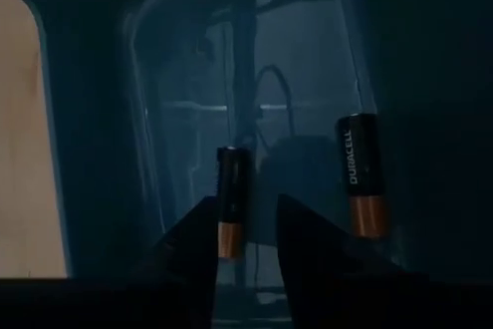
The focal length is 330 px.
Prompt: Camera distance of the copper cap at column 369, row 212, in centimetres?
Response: Looks like 13.1 cm.

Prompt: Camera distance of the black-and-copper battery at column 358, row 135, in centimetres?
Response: Looks like 13.3 cm.

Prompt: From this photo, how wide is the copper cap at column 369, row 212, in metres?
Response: 0.013 m wide.

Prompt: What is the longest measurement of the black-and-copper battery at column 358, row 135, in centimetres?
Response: I'd put the black-and-copper battery at column 358, row 135 at 5.0 cm.

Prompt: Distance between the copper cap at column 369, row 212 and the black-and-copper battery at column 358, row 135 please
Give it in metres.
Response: Just about 0.032 m.

